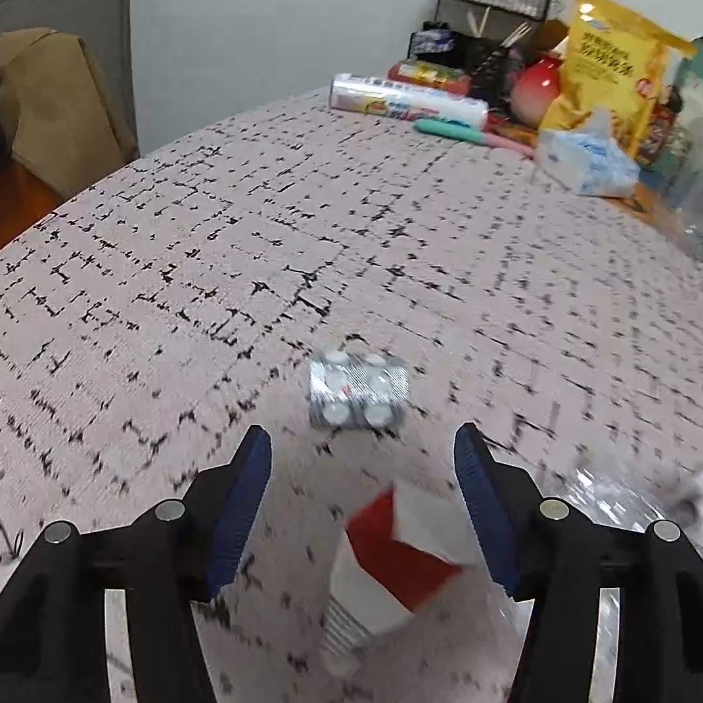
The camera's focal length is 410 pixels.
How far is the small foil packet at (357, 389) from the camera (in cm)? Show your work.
Real size ≈ 4.6 cm
Opposite edges: (308, 388), (408, 391)
Apparent size = √((408 − 308)² + (391 − 388)²) = 100 px
Distance from the camera = focal length × real size ÷ apparent size = 410 × 4.6 ÷ 100 = 18.9 cm
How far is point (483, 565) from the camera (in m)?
0.146
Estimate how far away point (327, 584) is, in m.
0.134
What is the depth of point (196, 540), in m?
0.068
